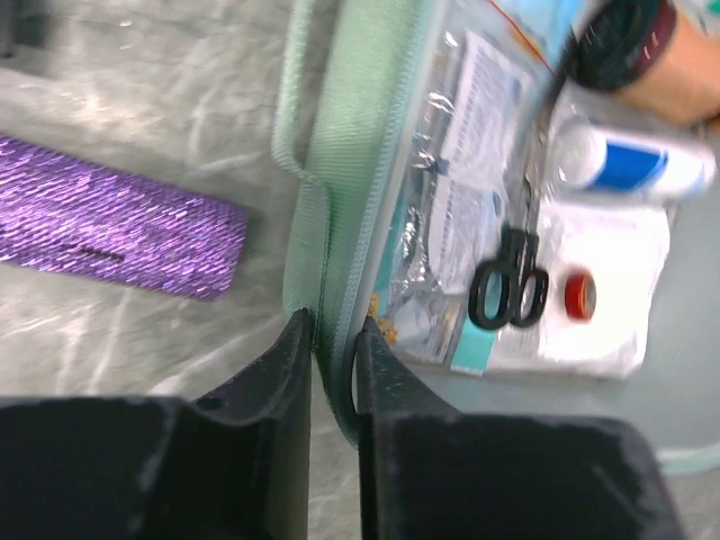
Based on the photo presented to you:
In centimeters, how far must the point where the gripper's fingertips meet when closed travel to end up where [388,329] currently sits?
4.6

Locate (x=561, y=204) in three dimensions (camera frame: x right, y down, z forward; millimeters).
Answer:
(101, -34, 218)

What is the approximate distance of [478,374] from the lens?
0.719 feet

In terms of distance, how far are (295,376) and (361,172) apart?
0.065m

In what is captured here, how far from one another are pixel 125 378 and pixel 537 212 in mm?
199

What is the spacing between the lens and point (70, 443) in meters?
0.032

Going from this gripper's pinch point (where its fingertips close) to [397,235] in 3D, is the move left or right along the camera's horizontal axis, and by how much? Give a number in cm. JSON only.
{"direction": "right", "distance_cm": 2.2}

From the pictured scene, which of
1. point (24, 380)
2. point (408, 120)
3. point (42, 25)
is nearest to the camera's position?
point (408, 120)

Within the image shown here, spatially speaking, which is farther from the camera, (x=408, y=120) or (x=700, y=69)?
(x=700, y=69)

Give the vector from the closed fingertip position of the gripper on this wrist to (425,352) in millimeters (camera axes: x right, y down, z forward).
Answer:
(37, 19, 54)

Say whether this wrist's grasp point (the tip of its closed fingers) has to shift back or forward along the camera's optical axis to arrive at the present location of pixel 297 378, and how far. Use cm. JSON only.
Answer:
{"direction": "back", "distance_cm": 5.8}

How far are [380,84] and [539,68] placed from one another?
0.354 ft

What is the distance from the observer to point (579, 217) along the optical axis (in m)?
0.223

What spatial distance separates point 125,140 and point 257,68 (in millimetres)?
57

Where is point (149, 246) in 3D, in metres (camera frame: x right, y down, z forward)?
(-0.068, -0.008, 0.141)

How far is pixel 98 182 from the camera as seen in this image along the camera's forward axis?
0.136m

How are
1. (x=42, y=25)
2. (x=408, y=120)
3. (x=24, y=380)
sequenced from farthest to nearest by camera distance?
(x=24, y=380)
(x=42, y=25)
(x=408, y=120)

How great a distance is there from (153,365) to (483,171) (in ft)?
0.533

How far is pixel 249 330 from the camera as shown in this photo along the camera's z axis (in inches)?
7.69

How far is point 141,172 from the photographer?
0.166 m

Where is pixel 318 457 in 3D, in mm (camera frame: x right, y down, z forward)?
(-20, 94, 223)

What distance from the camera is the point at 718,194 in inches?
9.45

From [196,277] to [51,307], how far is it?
64 mm

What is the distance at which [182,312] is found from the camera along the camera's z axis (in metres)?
0.183

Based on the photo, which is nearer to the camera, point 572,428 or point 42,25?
point 572,428

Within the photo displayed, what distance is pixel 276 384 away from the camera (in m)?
0.087

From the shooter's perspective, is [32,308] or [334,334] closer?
[334,334]
